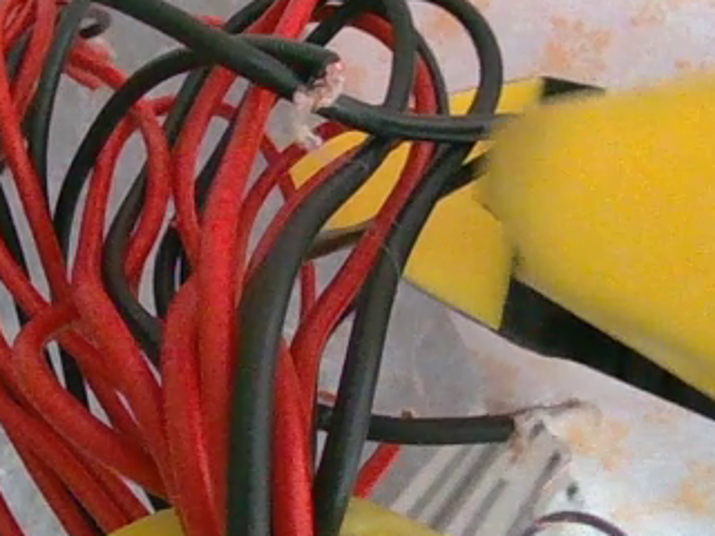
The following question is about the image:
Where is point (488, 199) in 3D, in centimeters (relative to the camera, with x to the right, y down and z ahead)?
(1.3, -0.7, 9.2)

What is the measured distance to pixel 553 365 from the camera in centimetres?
74.4

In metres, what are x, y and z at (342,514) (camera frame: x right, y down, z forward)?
(-0.001, 0.022, 0.081)

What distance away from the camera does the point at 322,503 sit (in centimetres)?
8.1

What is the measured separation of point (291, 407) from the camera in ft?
0.265

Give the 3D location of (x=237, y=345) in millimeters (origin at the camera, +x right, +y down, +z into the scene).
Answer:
(-11, 7, 80)

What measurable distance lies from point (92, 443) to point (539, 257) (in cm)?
5.4

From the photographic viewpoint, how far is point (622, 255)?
85 millimetres

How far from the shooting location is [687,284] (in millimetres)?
83

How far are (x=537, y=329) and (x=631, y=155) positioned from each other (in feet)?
0.404

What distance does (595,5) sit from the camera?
0.658 metres

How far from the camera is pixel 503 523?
65.0cm

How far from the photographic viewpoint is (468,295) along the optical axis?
200 mm

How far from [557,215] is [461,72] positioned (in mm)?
644

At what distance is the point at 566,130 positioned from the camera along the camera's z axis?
0.288 feet

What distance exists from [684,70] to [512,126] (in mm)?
609
